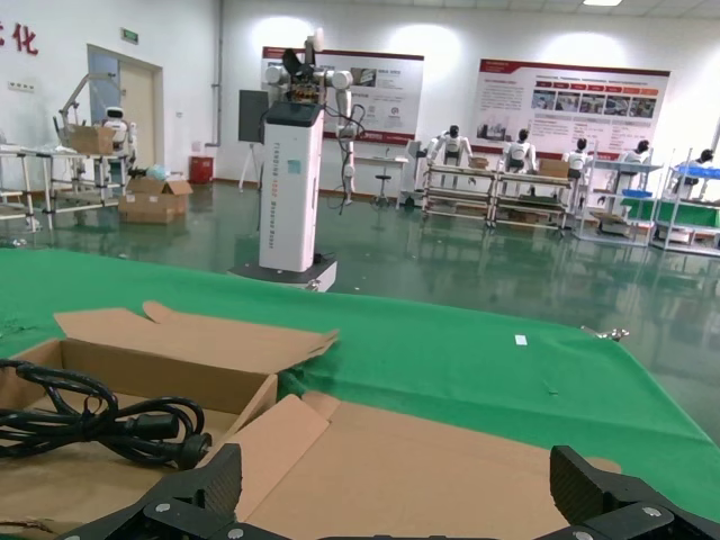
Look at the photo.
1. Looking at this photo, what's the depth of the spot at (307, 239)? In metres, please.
2.66 m
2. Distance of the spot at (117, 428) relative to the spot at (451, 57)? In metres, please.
6.75 m
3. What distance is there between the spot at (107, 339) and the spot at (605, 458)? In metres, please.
0.55 m
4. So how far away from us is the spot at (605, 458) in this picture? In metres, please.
0.43 m
